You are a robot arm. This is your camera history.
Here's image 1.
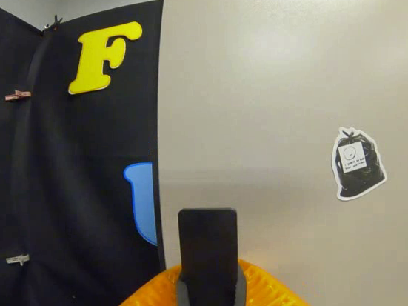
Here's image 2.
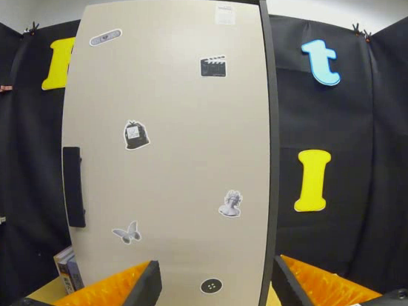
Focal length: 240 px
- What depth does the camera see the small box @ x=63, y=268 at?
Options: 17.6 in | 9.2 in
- 17.6 in
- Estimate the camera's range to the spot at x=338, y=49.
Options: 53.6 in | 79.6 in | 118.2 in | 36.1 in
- 36.1 in
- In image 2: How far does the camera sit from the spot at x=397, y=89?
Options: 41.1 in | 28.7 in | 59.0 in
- 28.7 in
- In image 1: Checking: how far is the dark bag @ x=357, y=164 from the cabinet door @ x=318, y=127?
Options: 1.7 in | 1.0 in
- 1.7 in
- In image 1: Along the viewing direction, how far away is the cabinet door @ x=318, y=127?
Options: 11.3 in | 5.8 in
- 5.8 in
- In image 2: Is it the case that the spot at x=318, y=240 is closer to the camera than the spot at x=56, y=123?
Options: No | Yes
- No
